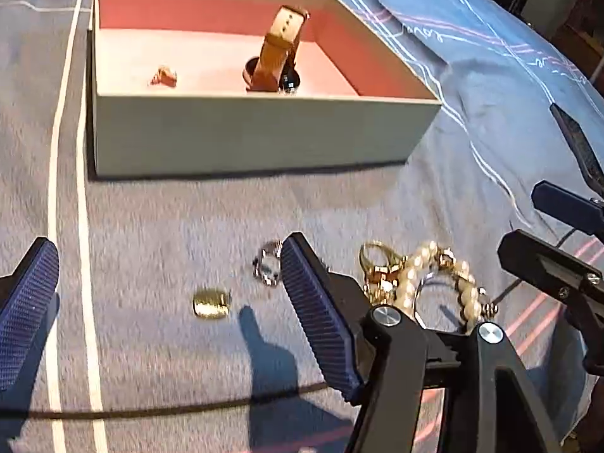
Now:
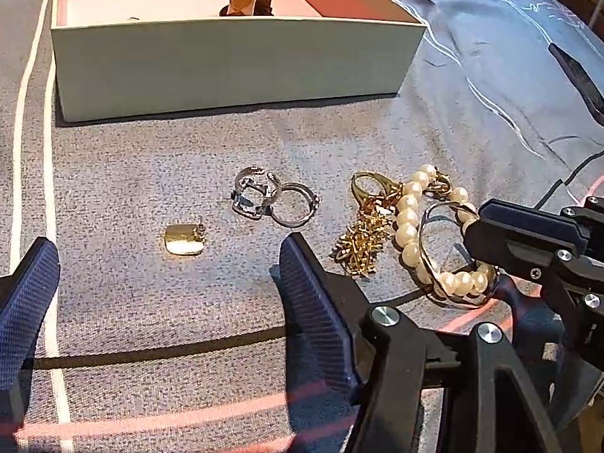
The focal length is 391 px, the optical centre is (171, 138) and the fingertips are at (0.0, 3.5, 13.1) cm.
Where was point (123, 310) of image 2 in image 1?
[159, 368]
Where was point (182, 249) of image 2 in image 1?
[208, 312]
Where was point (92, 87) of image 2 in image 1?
[129, 147]
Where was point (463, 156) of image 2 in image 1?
[461, 227]
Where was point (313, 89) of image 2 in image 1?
[330, 157]
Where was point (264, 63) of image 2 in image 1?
[293, 137]
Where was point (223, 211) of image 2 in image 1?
[245, 278]
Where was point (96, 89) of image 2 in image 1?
[133, 150]
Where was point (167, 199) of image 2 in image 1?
[196, 264]
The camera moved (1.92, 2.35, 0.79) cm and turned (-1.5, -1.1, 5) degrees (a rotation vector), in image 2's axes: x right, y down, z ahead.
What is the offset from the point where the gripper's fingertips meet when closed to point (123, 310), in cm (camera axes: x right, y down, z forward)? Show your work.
Match in image 1: (159, 368)
Lens distortion: large, but it mostly cancels out here
Corrected for the turn = (159, 368) rotated by (1.5, 1.1, -5) degrees = (186, 354)
Disparity in x = 186 - 123 = 63 px
Pixels from centre = 186 - 171 = 15 px
Depth = (focal length * move right - pixels from centre * move ahead) / disparity = (391 * 1.92 - 15 * 0.79) / 63 = (750.72 - 11.85) / 63 = 738.87 / 63 = 11.7 cm
Right of the camera ≈ -1.5 cm
Down from the camera ≈ 5.6 cm
Offset = (right, down, depth) - fingertips = (-1.5, 5.6, 11.7) - (0.0, 3.5, 13.1) = (-1.5, 2.1, -1.4) cm
Is that point where the fingertips would close? maybe
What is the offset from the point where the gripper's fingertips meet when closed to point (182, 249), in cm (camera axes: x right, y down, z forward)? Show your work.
Match in image 1: (208, 312)
Lens distortion: too large to triangulate
Estimated depth ≈ 13.3 cm
Right of the camera = (x - centre x) * depth / focal length = (182 - 171) * 13.3 / 391 = 0.4 cm
Down from the camera = (y - centre y) * depth / focal length = (249 - 138) * 13.3 / 391 = 3.8 cm
Offset = (right, down, depth) - fingertips = (0.4, 3.8, 13.3) - (0.0, 3.5, 13.1) = (0.4, 0.3, 0.2) cm
Is that point where the fingertips would close? yes
